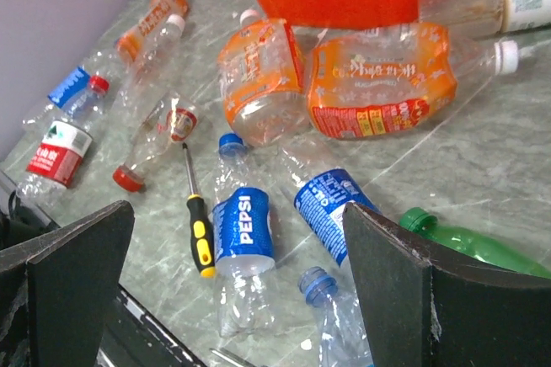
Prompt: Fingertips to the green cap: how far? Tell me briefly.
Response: approx 0.219 meters

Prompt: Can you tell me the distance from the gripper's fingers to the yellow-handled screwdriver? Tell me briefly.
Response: I'd put it at 0.268 meters.

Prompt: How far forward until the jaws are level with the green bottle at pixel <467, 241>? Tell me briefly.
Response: 0.049 meters or so.

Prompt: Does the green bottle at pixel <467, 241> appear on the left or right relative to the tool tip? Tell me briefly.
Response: My answer: right.

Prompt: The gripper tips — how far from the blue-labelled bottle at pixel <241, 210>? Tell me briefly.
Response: The blue-labelled bottle at pixel <241, 210> is 0.222 meters away.

